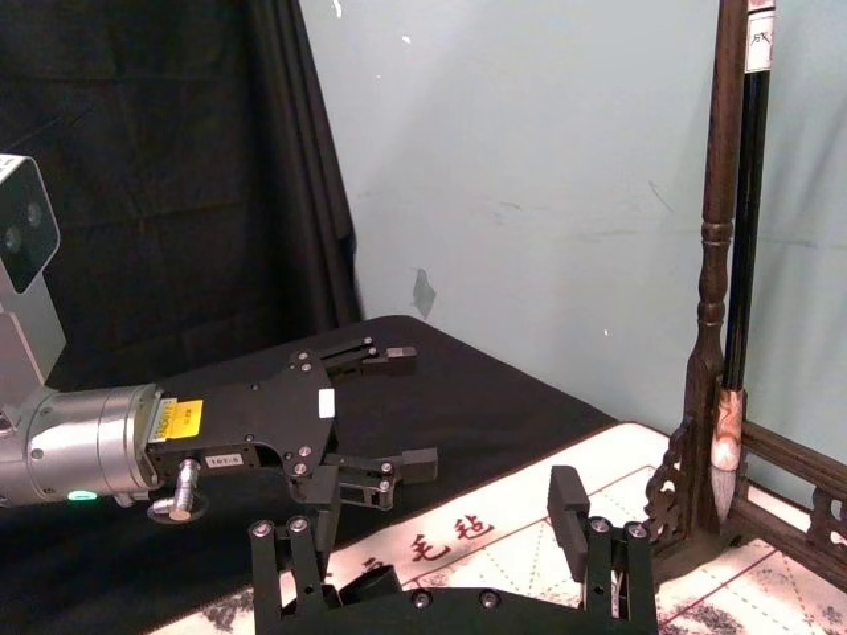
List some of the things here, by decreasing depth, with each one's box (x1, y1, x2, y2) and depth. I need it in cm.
- black curtain: [0, 0, 360, 389]; 75.7 cm
- white calligraphy practice mat: [155, 423, 847, 635]; 34.6 cm
- dark wooden brush stand: [646, 0, 847, 593]; 29.1 cm
- calligraphy brush: [711, 0, 776, 524]; 24.1 cm

